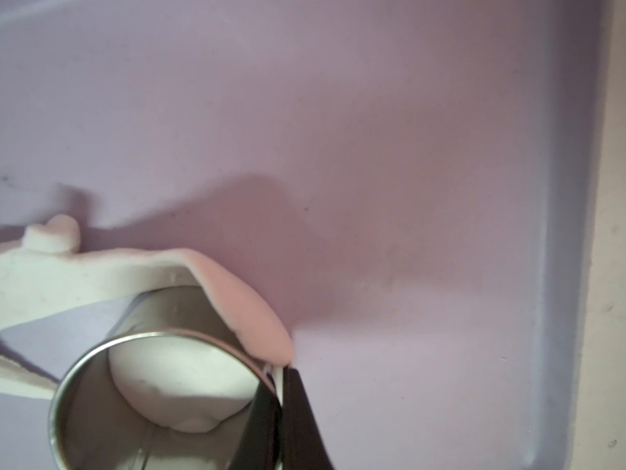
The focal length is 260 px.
Prompt: Which one is more distant from the lens: point (477,281) or the round white dumpling wrapper near (180,378)?
A: point (477,281)
B: the round white dumpling wrapper near (180,378)
Response: A

Prompt: Point (234,49) — depth?
A: 0.131 m
B: 0.218 m
C: 0.078 m
D: 0.363 m
Response: C

Prompt: Can you tell how far point (454,365) is from the camera?
A: 0.134 m
B: 0.196 m
Response: A

Prompt: Can you tell how far point (141,354) is from the camera?
A: 0.091 m
B: 0.064 m
Response: A

Prompt: Depth to point (111,229), please.
A: 0.084 m
B: 0.020 m
C: 0.041 m
D: 0.170 m
Response: A

